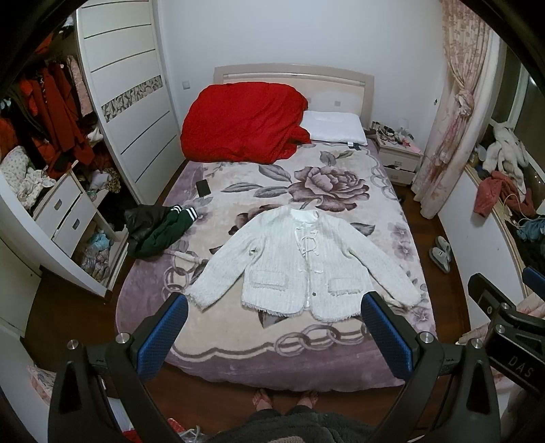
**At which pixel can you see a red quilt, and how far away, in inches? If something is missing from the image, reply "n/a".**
(244, 123), 25.6 inches

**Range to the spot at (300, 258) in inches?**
14.7

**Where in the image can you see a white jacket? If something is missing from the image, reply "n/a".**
(302, 264)

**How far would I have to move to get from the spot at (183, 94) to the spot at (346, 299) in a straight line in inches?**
58.1

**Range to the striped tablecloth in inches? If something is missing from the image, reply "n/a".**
n/a

